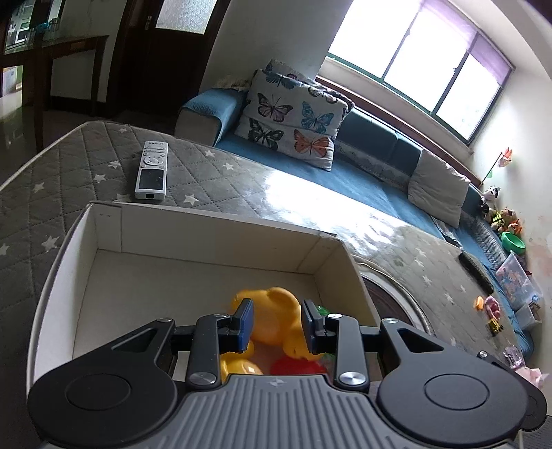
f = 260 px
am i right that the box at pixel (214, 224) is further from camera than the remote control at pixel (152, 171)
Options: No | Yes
No
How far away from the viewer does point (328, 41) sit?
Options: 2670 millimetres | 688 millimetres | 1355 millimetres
1355 millimetres
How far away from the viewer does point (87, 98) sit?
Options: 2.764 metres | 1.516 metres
1.516 metres
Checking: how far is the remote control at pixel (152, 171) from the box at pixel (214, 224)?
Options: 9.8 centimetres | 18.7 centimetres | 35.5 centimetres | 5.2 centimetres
18.7 centimetres
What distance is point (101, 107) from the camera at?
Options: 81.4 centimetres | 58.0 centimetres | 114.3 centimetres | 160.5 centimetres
160.5 centimetres
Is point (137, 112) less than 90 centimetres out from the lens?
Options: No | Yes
No
